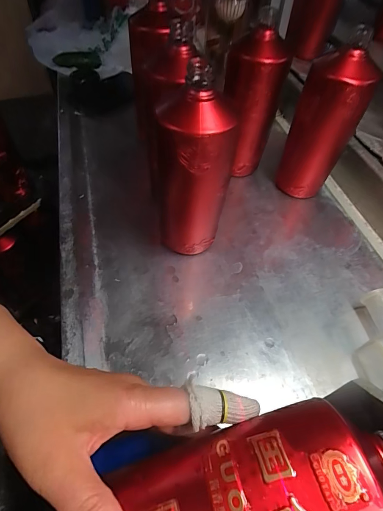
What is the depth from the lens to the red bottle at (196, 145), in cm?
35.1
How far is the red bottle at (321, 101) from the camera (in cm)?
44.7
